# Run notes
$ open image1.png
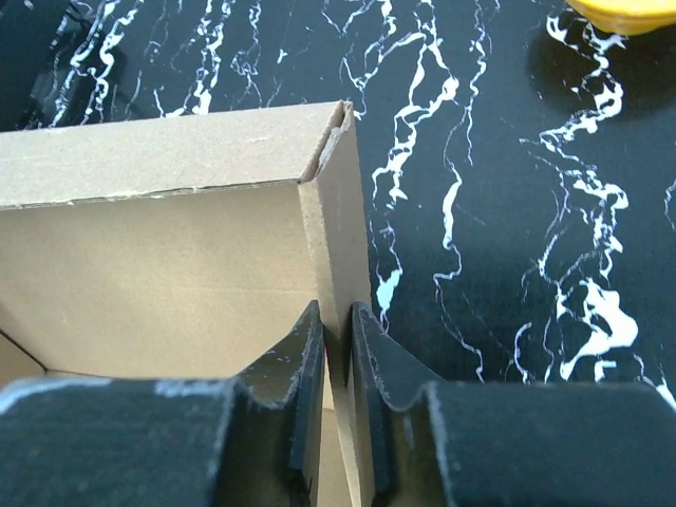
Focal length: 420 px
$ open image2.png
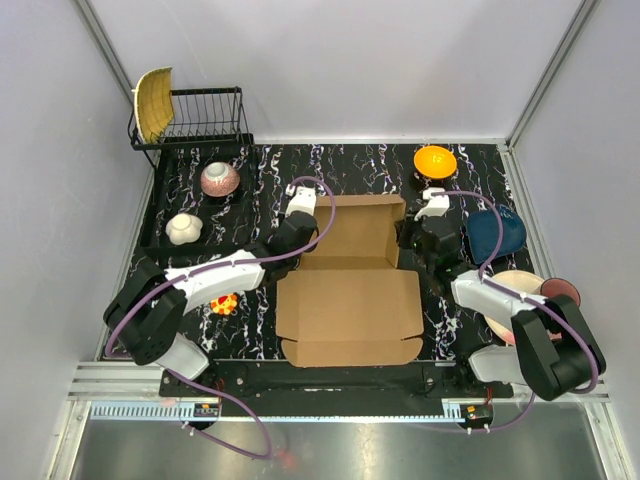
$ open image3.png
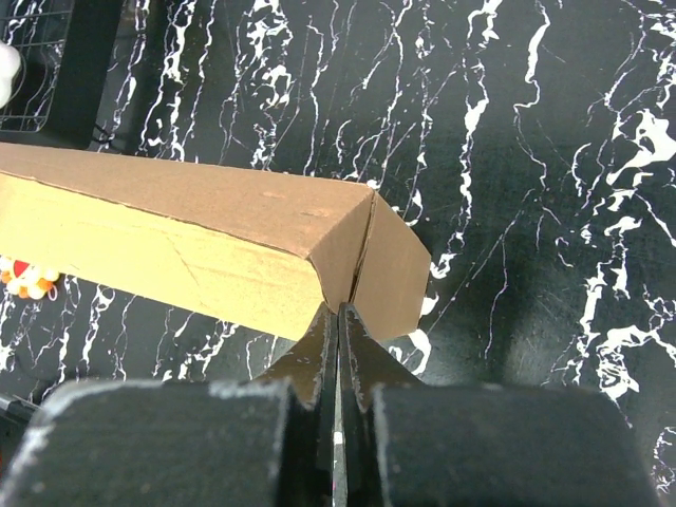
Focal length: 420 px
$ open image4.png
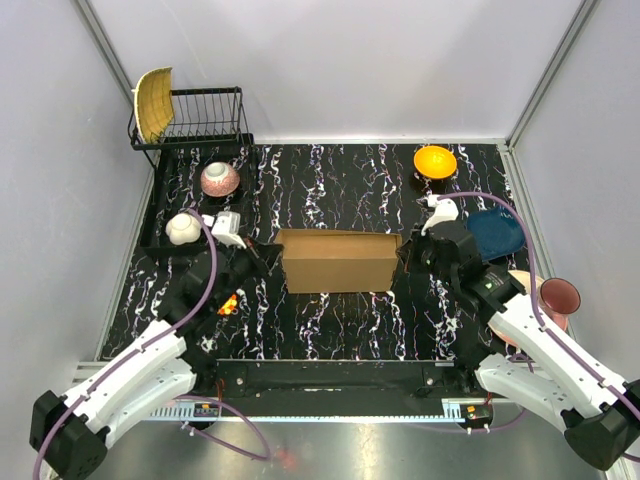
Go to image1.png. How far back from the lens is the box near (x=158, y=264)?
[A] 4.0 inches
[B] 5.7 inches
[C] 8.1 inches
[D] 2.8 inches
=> [C] 8.1 inches
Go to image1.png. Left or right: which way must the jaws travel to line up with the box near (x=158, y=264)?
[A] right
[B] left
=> [B] left
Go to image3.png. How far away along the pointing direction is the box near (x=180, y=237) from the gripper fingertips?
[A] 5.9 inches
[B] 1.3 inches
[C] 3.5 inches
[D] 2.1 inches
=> [B] 1.3 inches
